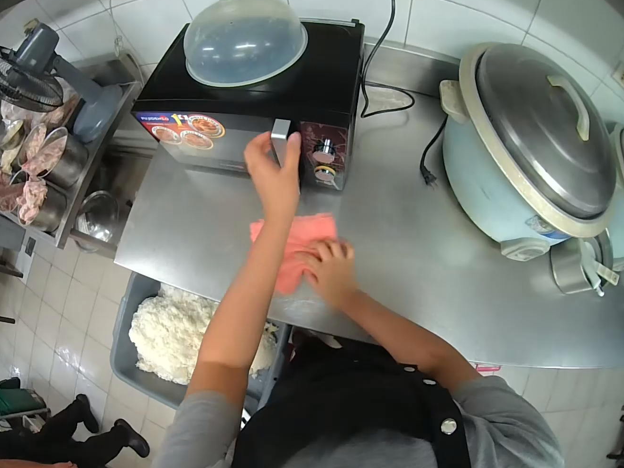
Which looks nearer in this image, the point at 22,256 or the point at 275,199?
the point at 275,199

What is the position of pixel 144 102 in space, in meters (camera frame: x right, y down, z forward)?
(-0.325, -0.267, 0.469)

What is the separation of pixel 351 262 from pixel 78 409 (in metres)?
1.755

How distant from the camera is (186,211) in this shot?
0.662 meters

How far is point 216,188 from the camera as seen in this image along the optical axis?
2.272 ft

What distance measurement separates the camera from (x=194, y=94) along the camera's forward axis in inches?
19.33

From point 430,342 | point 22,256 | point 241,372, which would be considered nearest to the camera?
point 241,372

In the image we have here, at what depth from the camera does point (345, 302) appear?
52.4cm

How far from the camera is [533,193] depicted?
36.5cm

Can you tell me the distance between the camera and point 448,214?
624 millimetres

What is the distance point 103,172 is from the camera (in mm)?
1383

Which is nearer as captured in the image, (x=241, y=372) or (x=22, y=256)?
(x=241, y=372)

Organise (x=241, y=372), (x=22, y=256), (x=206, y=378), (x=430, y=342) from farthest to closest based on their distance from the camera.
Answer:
(x=22, y=256) → (x=430, y=342) → (x=241, y=372) → (x=206, y=378)

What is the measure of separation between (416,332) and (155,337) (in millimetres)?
658

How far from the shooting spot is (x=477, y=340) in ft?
1.792

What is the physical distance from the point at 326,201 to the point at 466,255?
34.6cm

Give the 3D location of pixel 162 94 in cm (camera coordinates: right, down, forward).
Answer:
(-28.7, -28.0, 47.5)

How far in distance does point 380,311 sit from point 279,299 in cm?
21.9

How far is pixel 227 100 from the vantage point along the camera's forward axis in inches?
20.56

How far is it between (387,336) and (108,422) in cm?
169.1

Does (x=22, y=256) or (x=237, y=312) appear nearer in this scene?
(x=237, y=312)

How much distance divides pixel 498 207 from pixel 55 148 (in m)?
1.204

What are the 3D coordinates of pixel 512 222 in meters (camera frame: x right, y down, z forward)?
(0.391, -0.018, 0.464)
